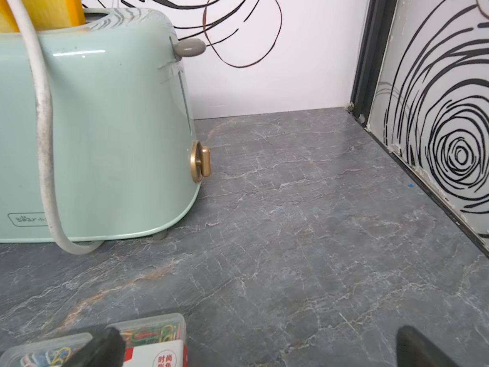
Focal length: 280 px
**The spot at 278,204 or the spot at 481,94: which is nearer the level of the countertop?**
spot at 278,204

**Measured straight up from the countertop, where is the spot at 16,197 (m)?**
0.063

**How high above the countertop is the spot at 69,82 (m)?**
0.144

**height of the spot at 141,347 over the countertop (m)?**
0.027

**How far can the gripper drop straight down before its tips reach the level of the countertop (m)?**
0.102

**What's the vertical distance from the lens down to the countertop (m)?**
0.199

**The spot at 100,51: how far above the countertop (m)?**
0.158

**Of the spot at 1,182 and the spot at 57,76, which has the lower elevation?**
spot at 1,182

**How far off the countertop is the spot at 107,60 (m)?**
0.153

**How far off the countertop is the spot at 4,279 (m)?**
0.000

